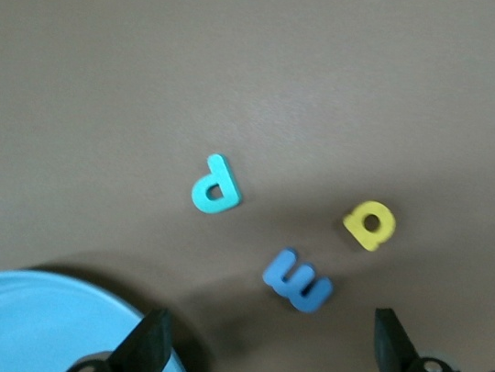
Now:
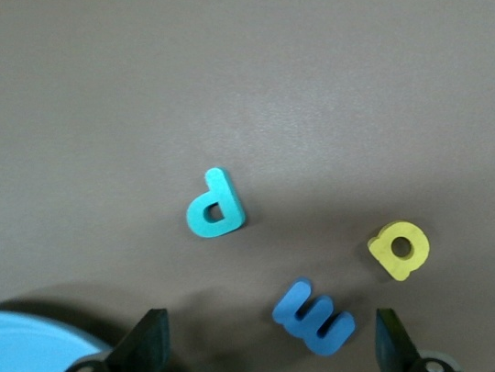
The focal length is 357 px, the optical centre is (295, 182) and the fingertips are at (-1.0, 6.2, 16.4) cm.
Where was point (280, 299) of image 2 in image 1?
[270, 265]
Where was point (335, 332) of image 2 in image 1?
[316, 294]
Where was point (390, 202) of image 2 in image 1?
[363, 185]
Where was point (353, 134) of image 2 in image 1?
[333, 127]
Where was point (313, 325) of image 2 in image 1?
[298, 287]
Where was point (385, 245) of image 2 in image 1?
[358, 221]
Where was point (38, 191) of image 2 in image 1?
[63, 172]
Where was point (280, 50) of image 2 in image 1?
[272, 55]
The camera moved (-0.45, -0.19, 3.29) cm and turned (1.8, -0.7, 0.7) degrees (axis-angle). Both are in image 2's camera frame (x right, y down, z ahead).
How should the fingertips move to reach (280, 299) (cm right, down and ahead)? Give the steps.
Match in image 1: (270, 265)
Lens distortion: small
Without the rotation = (270, 265) rotated by (-1.8, 0.7, -0.7) degrees = (275, 277)
Disparity in y = 277 − 299 = -22 px
Pixels from centre = 277 − 182 = 95 px
Depth = (focal length × move down − pixels from centre × move ahead) / disparity = (357 × (-0.19) − 95 × 3.29) / (-22) = (-67.83 − 312.55) / (-22) = -380.38 / (-22) = 17.3 cm
Right of the camera = (x − centre x) × depth / focal length = (280 − 295) × 17.3 / 357 = -0.7 cm
Down from the camera = (y − centre y) × depth / focal length = (299 − 182) × 17.3 / 357 = 5.7 cm
From the fingertips = (right, down, depth) − fingertips = (-0.7, 5.7, 17.3) − (-1.0, 6.2, 16.4) = (0.3, -0.5, 0.9) cm
If I closed now, would that point be between the fingertips? maybe
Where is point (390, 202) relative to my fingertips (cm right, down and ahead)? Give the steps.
Match in image 1: (363, 185)
Lens distortion: small
Without the rotation = (363, 185) rotated by (-1.8, 0.7, -0.7) degrees = (368, 195)
Disparity in x = 368 − 390 = -22 px
Pixels from centre = 368 − 295 = 73 px
Depth = (focal length × move right − pixels from centre × move ahead) / disparity = (357 × (-0.45) − 73 × 3.29) / (-22) = (-160.65 − 240.17) / (-22) = -400.82 / (-22) = 18.2 cm
Right of the camera = (x − centre x) × depth / focal length = (390 − 295) × 18.2 / 357 = 4.8 cm
Down from the camera = (y − centre y) × depth / focal length = (202 − 182) × 18.2 / 357 = 1.0 cm
From the fingertips = (right, down, depth) − fingertips = (4.8, 1.0, 18.2) − (-1.0, 6.2, 16.4) = (5.8, -5.2, 1.8) cm
If I closed now, would that point be between the fingertips? no
